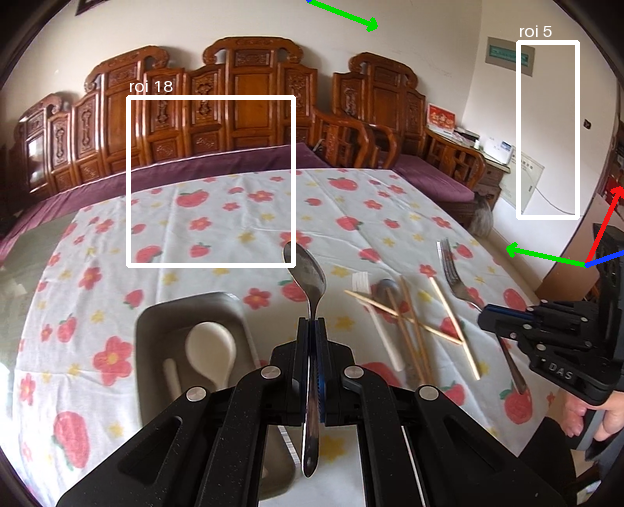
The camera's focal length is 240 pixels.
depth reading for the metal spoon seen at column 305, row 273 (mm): 137
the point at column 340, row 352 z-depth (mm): 97
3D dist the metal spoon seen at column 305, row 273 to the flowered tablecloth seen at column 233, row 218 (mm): 350
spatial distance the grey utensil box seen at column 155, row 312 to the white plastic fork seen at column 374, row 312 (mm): 271
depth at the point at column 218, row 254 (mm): 365
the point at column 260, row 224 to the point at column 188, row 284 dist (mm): 180
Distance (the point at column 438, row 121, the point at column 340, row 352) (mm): 1880
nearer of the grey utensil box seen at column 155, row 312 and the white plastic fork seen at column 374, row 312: grey utensil box
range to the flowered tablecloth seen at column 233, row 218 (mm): 441
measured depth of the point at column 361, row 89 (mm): 1116
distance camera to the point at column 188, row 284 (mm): 312
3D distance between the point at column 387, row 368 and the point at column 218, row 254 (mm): 297
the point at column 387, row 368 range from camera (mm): 258
